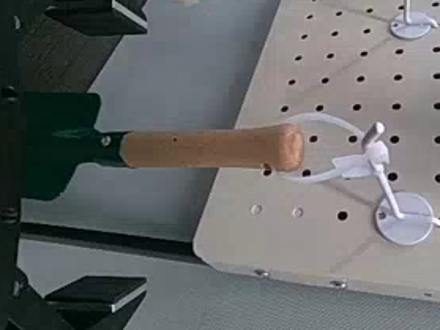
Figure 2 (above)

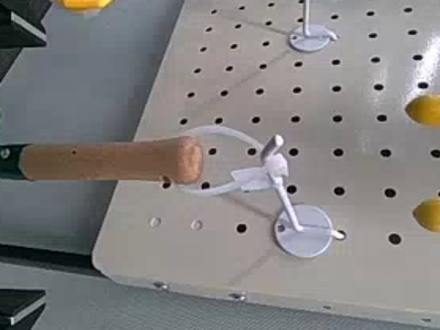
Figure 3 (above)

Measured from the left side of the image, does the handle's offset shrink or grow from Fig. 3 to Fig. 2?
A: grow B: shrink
A
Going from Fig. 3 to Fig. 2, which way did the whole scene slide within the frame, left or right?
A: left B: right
B
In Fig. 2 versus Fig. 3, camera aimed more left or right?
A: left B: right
A
